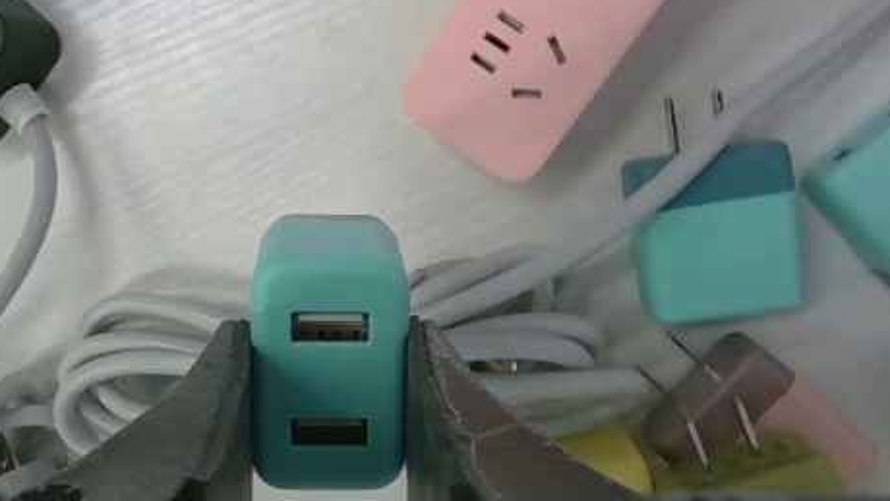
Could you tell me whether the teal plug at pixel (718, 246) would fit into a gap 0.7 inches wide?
nope
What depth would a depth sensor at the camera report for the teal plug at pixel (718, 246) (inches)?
9 inches
